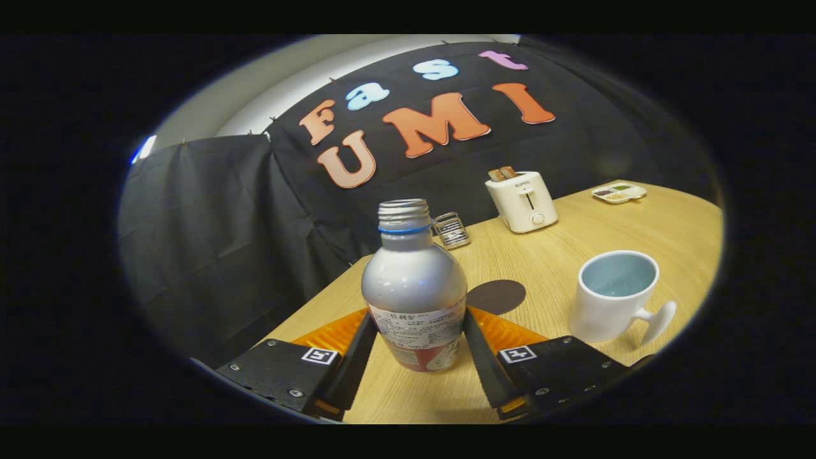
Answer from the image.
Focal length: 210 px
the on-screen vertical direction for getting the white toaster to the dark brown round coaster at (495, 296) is down
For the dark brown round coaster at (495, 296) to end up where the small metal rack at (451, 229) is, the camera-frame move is 17 millimetres left, 118 millimetres up and 252 millimetres forward.
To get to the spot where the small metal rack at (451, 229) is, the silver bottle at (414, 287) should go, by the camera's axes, 99 millimetres right, 51 millimetres up and 418 millimetres forward.
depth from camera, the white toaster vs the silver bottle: farther
